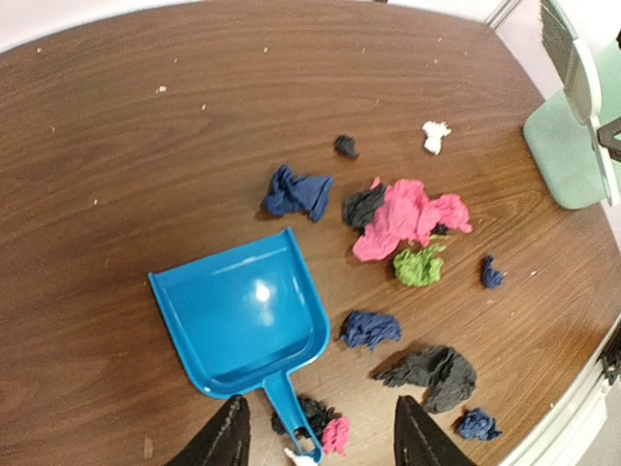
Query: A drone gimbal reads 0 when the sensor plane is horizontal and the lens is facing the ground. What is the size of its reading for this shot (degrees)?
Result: 25°.
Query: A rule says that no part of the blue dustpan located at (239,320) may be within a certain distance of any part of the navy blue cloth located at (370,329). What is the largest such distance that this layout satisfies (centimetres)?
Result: 1.6 cm.
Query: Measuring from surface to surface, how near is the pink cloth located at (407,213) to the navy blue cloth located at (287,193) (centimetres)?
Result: 3.8 cm.
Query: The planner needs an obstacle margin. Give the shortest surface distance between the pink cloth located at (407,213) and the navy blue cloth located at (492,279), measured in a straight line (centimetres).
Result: 4.2 cm.
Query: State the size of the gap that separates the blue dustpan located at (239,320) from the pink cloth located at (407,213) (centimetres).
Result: 4.6 cm.
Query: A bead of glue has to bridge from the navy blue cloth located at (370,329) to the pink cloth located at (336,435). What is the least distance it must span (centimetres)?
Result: 6.1 cm.
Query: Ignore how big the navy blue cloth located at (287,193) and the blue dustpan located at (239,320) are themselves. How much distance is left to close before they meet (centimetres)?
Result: 1.2 cm.
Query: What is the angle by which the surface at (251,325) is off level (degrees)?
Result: 0°.
